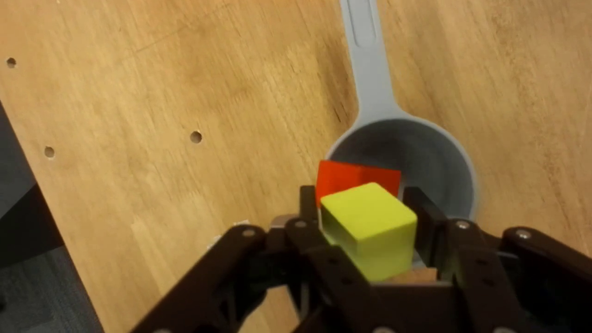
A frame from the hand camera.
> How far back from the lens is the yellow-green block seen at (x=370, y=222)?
about 13.8 centimeters
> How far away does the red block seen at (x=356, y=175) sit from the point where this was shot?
about 17.5 centimeters
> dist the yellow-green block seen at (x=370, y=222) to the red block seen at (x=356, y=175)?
about 4.1 centimeters
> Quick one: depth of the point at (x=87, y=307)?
about 110.2 centimeters
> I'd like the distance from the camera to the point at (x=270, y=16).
about 24.8 centimeters
